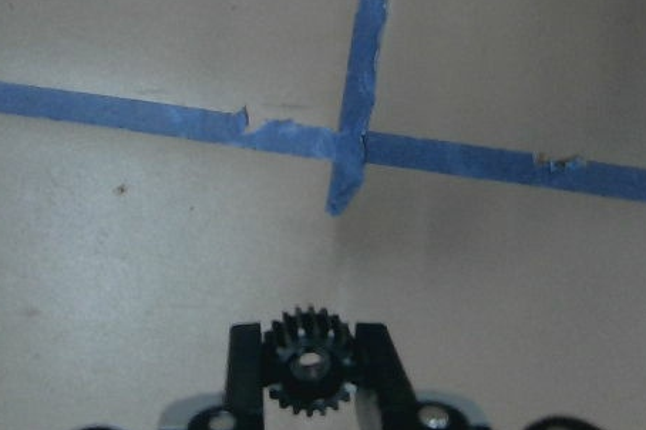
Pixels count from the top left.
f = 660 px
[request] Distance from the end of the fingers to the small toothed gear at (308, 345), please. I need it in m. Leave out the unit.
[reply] 0.019
